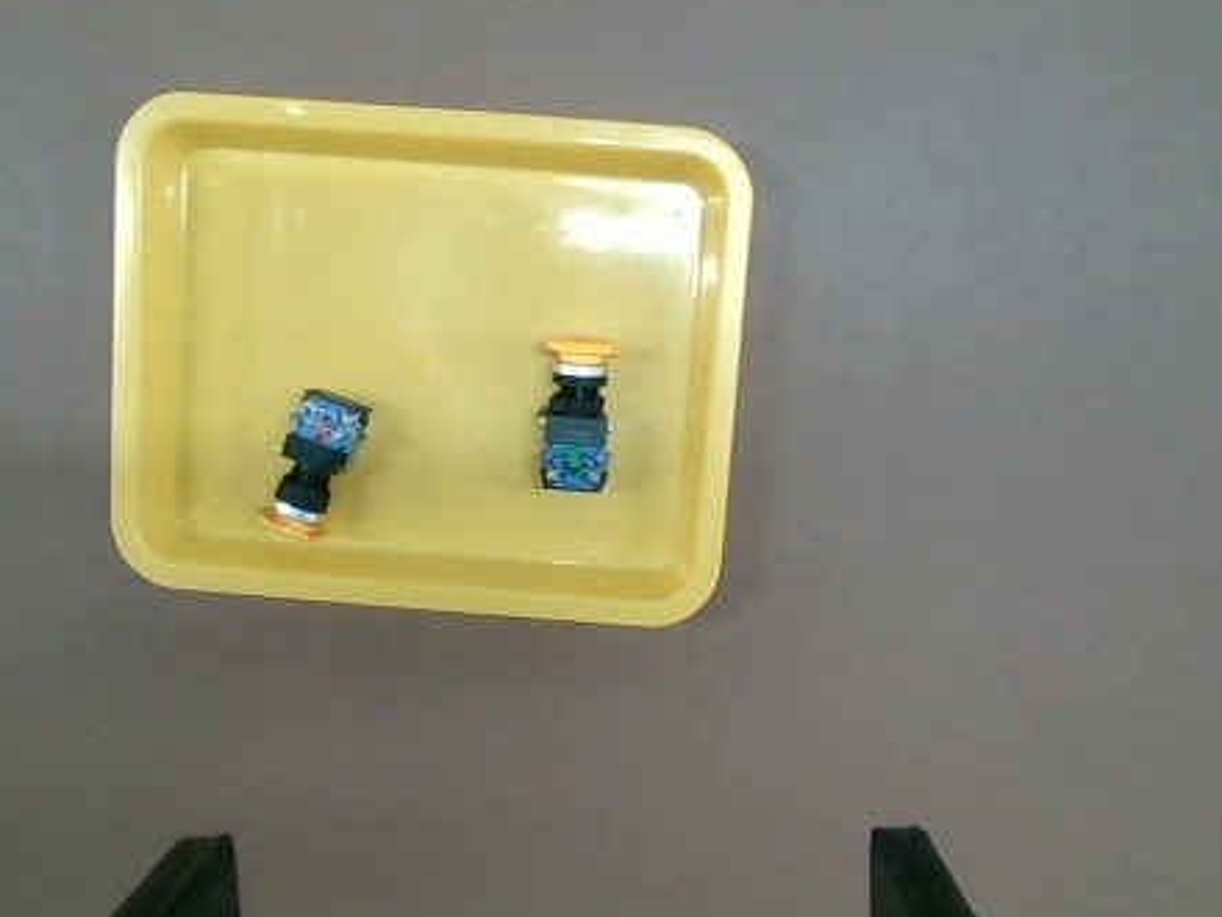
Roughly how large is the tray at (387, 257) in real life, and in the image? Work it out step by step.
Physical size ≈ 33.0 cm
Edge pixels: (115, 336), (733, 381)
Size in pixels = sqrt((733 - 115)^2 + (381 - 336)^2) = 620 px
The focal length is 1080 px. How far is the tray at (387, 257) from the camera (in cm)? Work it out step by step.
Depth = focal length * physical size / size in pixels = 1080 * 33.0 / 620 = 57.5 cm
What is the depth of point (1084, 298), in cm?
57.8
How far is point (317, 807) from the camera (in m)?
0.628
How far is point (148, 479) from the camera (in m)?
0.588
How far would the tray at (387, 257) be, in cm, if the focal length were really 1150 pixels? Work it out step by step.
Depth = focal length * physical size / size in pixels = 1150 * 33.0 / 620 = 61.2 cm
